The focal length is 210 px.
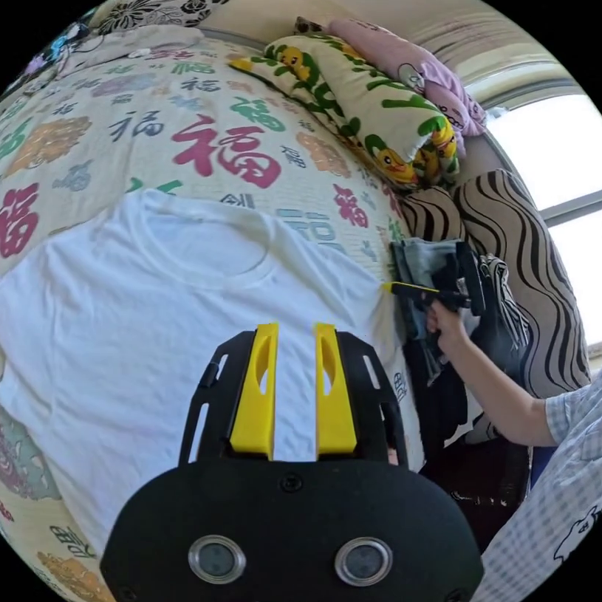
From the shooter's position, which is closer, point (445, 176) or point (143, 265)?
point (143, 265)

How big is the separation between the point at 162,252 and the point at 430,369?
543 mm

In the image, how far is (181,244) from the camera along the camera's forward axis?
205 mm

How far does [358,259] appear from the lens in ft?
1.281

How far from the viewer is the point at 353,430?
6.1 centimetres

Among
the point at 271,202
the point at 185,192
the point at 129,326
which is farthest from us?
the point at 271,202

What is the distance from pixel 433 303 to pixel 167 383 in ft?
1.406

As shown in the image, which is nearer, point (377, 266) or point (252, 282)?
point (252, 282)

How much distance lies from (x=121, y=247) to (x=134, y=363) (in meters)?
0.121

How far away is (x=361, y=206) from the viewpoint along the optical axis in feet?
1.548

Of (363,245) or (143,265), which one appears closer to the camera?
(143,265)

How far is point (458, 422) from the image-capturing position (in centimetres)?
42.3

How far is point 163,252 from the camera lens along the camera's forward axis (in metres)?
0.191

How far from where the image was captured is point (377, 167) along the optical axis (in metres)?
0.581

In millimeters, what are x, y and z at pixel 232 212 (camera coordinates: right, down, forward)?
(-89, -118, 252)

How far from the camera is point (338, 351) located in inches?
3.80

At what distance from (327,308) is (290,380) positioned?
120 millimetres

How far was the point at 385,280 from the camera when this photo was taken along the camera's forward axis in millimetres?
432

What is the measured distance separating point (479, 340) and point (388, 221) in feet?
1.295

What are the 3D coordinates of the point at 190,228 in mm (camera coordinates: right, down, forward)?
(-127, -87, 216)

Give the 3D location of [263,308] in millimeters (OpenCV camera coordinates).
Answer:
(-45, 8, 243)

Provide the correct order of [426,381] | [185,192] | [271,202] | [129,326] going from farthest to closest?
1. [426,381]
2. [271,202]
3. [185,192]
4. [129,326]

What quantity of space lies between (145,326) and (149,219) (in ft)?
0.398
